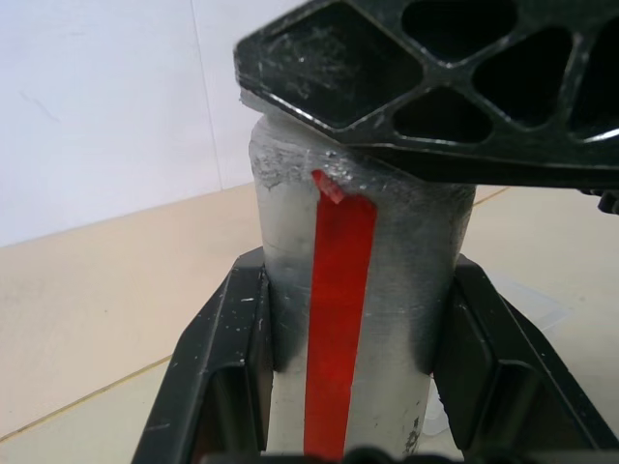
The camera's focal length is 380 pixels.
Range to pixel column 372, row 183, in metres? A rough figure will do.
0.06m.
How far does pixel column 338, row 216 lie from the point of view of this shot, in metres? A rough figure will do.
0.06m.
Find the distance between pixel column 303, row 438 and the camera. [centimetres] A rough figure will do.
9cm.
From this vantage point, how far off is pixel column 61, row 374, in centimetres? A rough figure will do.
27cm.
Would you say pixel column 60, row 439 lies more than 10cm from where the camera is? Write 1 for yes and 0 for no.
1
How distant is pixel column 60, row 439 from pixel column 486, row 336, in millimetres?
252mm.
